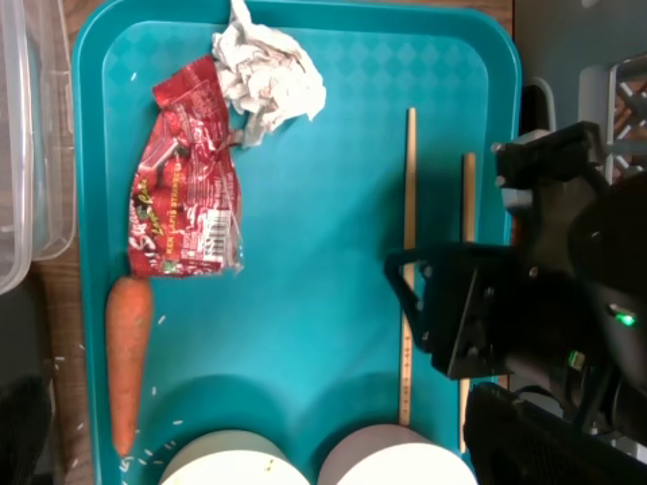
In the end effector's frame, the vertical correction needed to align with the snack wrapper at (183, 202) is 2.7 cm down.
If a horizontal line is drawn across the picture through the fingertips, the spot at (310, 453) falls below it.
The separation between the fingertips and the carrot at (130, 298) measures 20.0 cm.
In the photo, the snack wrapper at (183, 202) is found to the left of the gripper.
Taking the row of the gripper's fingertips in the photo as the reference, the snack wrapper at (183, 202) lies above it.
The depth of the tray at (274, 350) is 32.4 cm.
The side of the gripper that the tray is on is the right.
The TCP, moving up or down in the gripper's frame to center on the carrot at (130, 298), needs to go 8.1 cm down.
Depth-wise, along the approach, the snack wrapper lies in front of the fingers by 19.0 cm.
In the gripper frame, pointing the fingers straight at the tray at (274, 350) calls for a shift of 1.1 cm right and 14.1 cm down.
